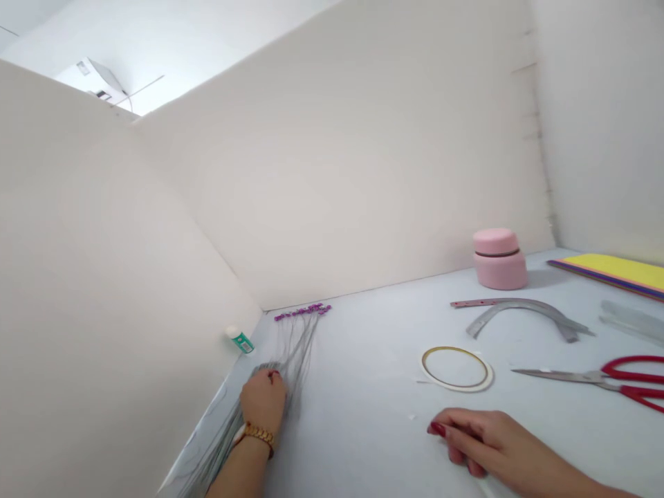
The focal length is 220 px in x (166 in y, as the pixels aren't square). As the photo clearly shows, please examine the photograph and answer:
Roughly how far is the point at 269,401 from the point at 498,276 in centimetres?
54.0

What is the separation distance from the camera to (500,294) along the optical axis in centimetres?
51.7

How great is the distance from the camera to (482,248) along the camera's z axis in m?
0.507

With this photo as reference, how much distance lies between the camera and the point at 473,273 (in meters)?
0.618

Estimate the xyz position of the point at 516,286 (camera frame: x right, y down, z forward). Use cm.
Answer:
(38.1, 10.5, 52.5)

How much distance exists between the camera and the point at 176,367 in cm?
44.9

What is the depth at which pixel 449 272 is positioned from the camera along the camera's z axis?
66.3 centimetres

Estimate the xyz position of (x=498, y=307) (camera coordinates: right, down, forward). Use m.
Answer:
(0.316, 0.152, 0.479)

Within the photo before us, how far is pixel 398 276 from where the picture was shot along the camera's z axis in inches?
25.57

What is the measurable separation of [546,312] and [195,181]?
77.2 cm

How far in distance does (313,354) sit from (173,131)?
714 mm

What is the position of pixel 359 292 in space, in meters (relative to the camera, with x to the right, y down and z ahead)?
(0.075, 0.168, 0.642)

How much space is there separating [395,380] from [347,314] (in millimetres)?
213

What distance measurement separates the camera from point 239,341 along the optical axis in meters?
0.460

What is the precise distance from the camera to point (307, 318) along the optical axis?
57.8cm

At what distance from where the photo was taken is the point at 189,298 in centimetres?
47.0

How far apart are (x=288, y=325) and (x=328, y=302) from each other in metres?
0.139

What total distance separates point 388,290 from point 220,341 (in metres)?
0.459
